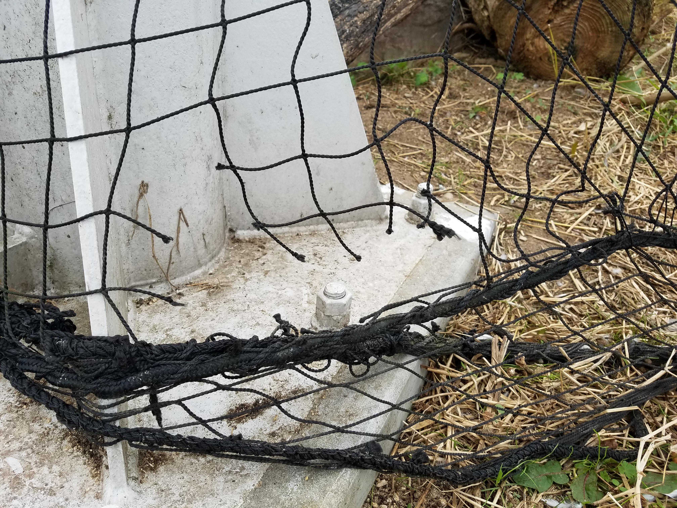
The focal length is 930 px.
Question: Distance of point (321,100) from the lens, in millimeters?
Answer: 1064 mm

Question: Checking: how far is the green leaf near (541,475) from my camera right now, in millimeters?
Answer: 969 mm

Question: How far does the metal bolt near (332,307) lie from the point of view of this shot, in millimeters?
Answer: 951 mm

